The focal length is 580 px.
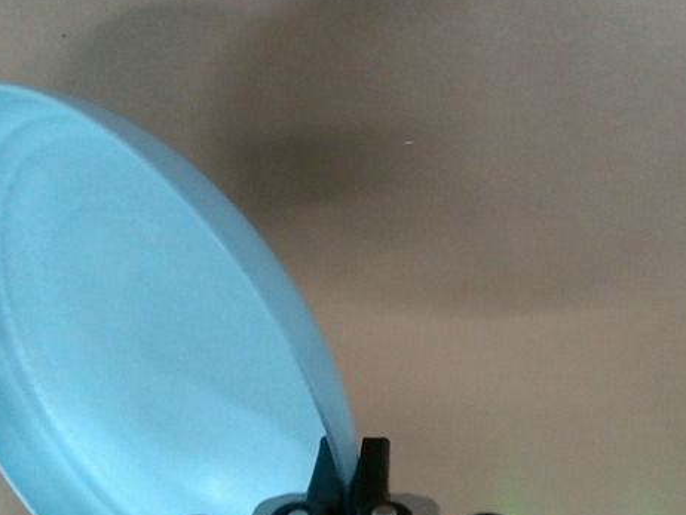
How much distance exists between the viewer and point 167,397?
209 millimetres

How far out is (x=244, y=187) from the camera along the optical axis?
1.074 ft

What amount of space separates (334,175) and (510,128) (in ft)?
0.313

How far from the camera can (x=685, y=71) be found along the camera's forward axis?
248 mm

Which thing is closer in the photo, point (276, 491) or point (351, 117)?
point (276, 491)

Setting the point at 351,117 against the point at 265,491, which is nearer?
the point at 265,491

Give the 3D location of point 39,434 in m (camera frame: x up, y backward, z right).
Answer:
(-0.071, -0.240, -0.121)

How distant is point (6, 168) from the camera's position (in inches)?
7.40

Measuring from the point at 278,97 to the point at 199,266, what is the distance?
0.146 metres

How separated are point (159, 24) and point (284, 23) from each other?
0.198 feet

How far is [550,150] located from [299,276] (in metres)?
0.168

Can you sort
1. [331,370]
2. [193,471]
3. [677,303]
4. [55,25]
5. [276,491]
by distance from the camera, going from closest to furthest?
[331,370], [276,491], [193,471], [55,25], [677,303]

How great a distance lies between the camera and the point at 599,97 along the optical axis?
262 millimetres

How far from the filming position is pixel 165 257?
17.6 cm

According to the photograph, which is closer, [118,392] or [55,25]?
[118,392]

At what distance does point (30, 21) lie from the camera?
28.8 cm

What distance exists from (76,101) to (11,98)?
28 millimetres

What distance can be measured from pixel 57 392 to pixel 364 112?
0.184m

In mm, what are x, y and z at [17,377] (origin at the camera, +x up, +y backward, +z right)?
(-47, -236, -127)

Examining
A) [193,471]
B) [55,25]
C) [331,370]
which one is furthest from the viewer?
[55,25]

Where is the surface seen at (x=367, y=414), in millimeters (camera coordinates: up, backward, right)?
(-119, -436, 19)

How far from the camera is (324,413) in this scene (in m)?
0.135

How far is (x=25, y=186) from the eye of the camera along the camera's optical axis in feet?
0.624
